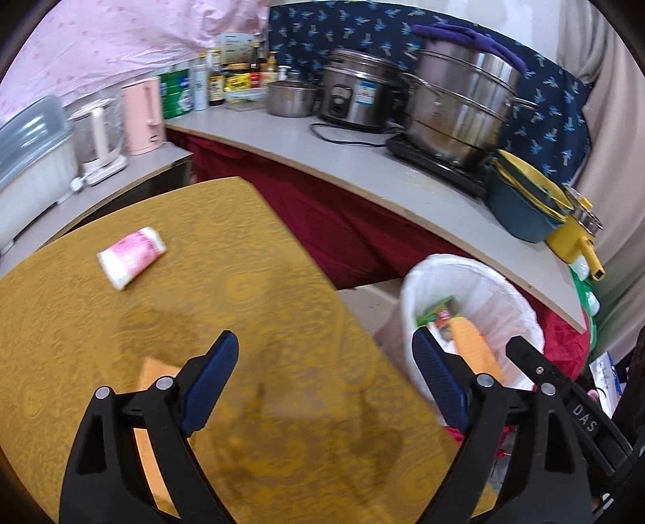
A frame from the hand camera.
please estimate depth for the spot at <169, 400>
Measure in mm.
about 62 mm

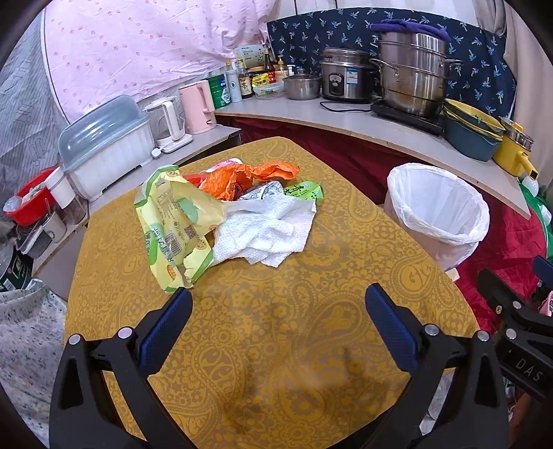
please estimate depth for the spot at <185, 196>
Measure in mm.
about 267 mm

